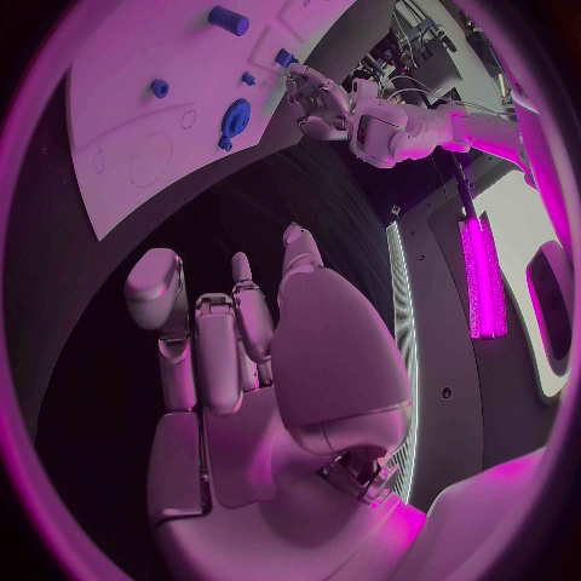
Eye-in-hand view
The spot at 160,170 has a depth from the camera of 5.9 inches.
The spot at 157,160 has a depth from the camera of 5.3 inches.
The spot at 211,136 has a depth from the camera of 7.4 inches.
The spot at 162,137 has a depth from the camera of 4.7 inches.
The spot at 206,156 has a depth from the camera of 8.4 inches.
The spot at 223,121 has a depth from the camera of 7.2 inches.
